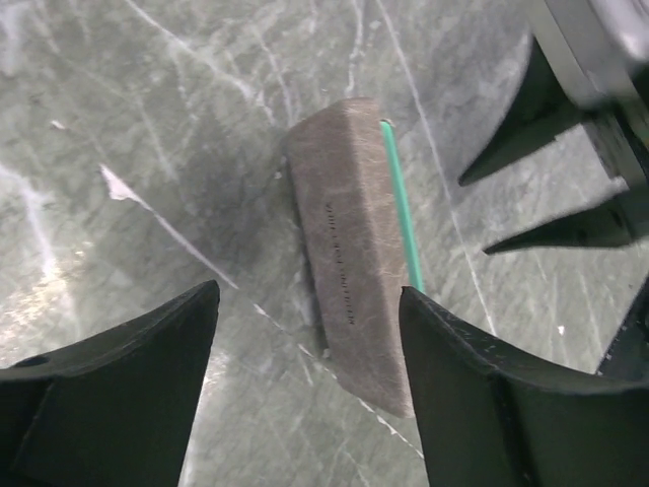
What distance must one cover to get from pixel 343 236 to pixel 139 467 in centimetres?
13.5

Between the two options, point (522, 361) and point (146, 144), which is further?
point (146, 144)

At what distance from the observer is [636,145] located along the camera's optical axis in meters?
0.147

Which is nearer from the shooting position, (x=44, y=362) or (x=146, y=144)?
(x=44, y=362)

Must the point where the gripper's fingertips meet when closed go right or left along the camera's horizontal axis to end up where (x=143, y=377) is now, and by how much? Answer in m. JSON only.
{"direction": "left", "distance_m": 0.035}

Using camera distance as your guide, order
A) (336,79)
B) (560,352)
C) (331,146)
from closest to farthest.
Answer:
(331,146) < (336,79) < (560,352)

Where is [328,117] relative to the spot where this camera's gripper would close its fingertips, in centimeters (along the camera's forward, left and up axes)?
(3.7, -0.8, 7.8)

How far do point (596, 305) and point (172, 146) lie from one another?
0.414 meters

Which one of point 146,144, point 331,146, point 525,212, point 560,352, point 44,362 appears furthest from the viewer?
point 560,352

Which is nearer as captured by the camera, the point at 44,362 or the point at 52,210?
the point at 44,362

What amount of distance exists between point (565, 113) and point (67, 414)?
23.4cm

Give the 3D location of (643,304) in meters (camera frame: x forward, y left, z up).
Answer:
(0.430, -0.351, -0.064)

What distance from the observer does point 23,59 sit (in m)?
0.193

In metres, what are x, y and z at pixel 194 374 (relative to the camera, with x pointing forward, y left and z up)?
(0.122, 0.040, -0.040)

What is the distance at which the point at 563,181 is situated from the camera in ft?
1.208

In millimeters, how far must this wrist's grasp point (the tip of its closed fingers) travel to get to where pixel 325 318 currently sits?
92

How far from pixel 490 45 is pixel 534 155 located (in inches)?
4.04

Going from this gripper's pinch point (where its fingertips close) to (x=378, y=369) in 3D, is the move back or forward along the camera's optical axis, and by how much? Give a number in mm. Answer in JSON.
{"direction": "forward", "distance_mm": 53}

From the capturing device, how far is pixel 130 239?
215 mm

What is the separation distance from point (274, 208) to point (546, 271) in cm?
26.3

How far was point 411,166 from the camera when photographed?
293mm

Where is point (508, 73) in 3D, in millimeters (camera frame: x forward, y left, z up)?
(336, -158, 147)

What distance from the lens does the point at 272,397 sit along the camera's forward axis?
25.1 cm

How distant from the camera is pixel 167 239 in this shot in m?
0.223

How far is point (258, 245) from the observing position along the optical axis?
245mm

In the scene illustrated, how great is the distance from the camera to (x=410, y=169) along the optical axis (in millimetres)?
293

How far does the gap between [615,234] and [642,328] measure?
14.05 inches
